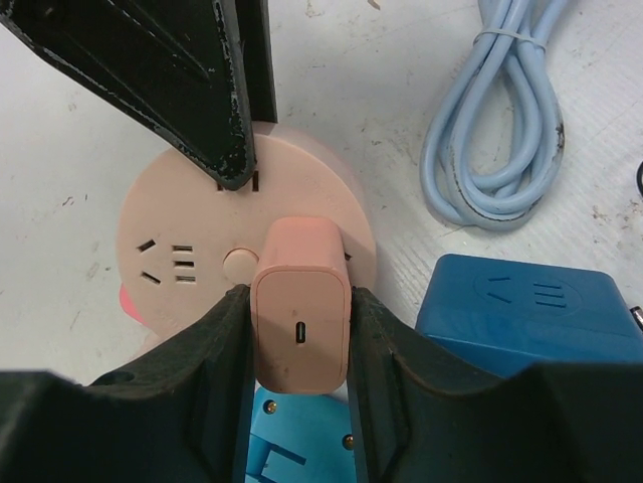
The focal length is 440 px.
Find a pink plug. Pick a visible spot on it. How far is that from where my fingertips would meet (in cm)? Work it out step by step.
Where the fingertips would meet: pixel (300, 294), depth ≈ 14.9 cm
Pink plug: pixel (300, 302), depth ≈ 11.8 cm
Ahead = object depth - fingertip depth = 11.8 - 14.9 = -3.1 cm
Right of the fingertips ≈ 0.1 cm
Down from the fingertips ≈ -0.2 cm
Total distance = √(ahead² + right² + down²) = √((-3.1)² + 0.1² + (-0.2)²) = 3.1 cm
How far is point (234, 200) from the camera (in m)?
0.15
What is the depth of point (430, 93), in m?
0.24
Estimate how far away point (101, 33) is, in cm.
12.6
